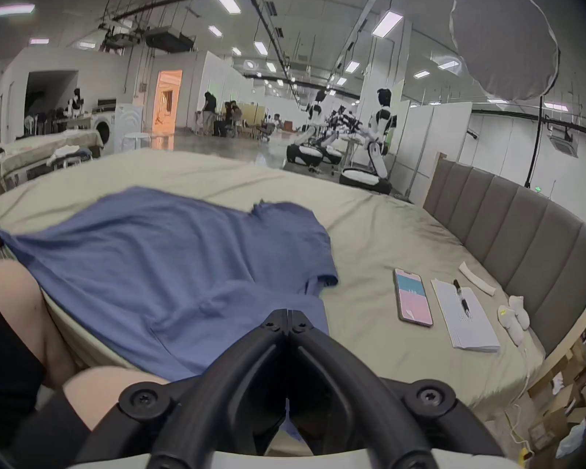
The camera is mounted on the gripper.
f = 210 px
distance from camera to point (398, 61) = 4261 mm
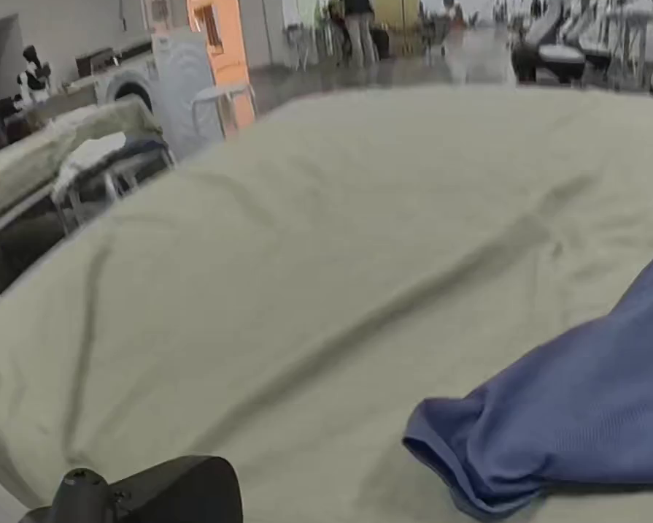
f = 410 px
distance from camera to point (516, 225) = 344 mm
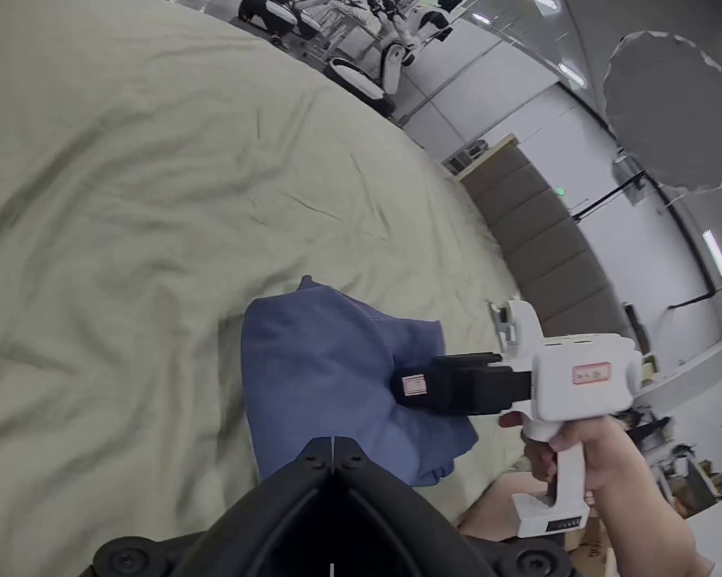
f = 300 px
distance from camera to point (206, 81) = 335 mm
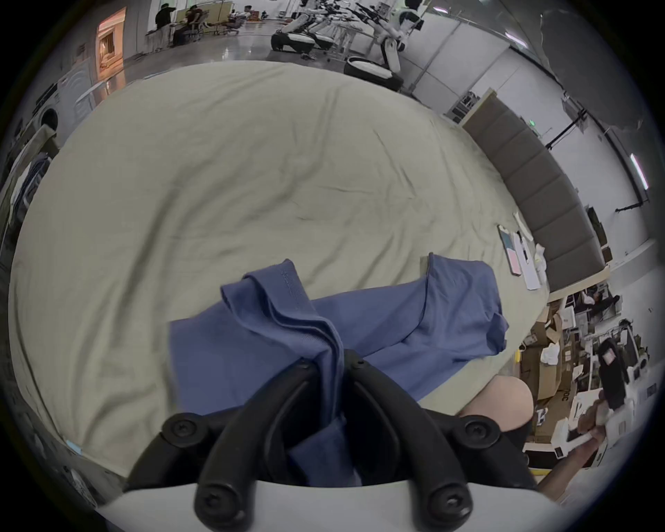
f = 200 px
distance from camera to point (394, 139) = 369 mm
